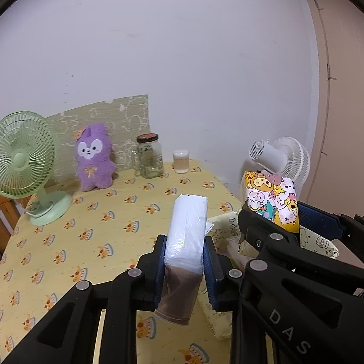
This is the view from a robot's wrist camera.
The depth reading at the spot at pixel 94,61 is 432 mm.
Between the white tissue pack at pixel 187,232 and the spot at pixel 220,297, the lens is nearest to the spot at pixel 220,297.
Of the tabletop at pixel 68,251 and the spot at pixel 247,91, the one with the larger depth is the spot at pixel 247,91.
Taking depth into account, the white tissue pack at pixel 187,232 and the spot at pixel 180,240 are 8 mm apart.
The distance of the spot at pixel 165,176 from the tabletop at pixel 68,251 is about 386 mm.
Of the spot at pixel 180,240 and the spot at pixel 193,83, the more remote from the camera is the spot at pixel 193,83.
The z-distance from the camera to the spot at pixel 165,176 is 586 mm.
